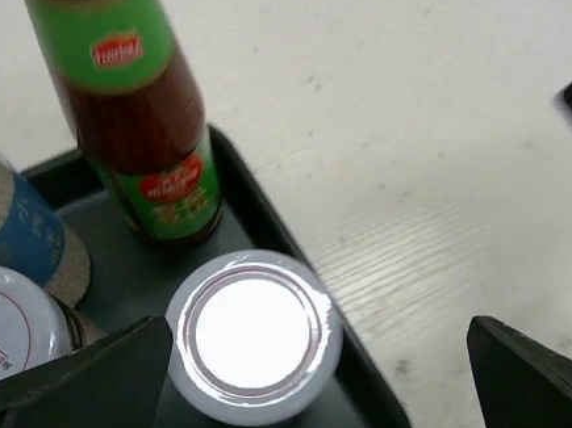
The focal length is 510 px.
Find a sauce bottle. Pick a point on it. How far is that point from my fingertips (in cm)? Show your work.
Where the fingertips would meet: pixel (317, 329), depth ~ 14.9 cm
Sauce bottle: pixel (140, 108), depth ~ 17.0 cm
Ahead = object depth - fingertip depth = 17.0 - 14.9 = 2.1 cm
Right of the fingertips ~ -6.0 cm
Down from the fingertips ~ -7.2 cm
Straight-line distance = sqrt(ahead**2 + right**2 + down**2) = sqrt(2.1**2 + (-6.0)**2 + (-7.2)**2) = 9.6 cm
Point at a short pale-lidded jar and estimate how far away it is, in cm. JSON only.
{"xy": [254, 338], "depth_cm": 17.3}
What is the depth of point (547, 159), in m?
0.33
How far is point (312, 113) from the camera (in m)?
0.32
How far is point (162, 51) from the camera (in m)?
0.16
